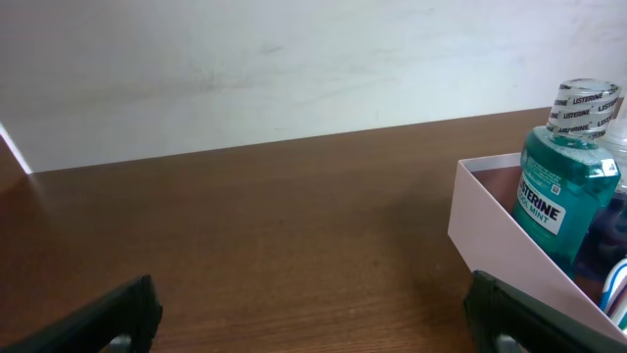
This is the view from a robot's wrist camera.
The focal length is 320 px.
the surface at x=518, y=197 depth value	27.2 cm
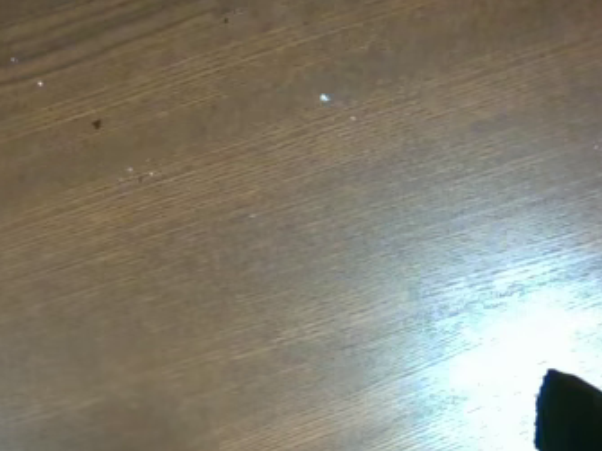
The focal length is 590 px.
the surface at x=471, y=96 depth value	33.0 cm
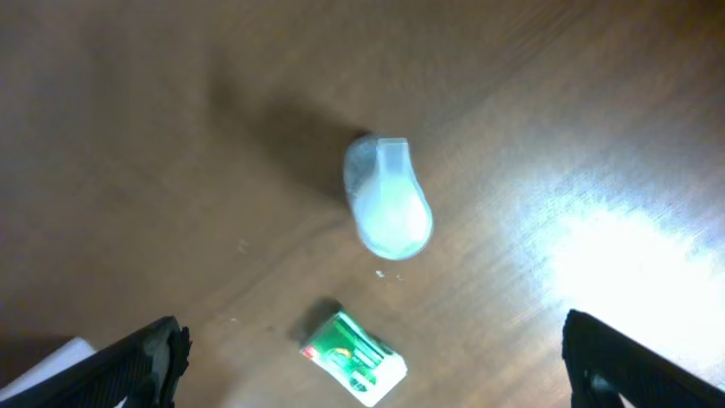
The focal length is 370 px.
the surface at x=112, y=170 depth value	33.6 cm
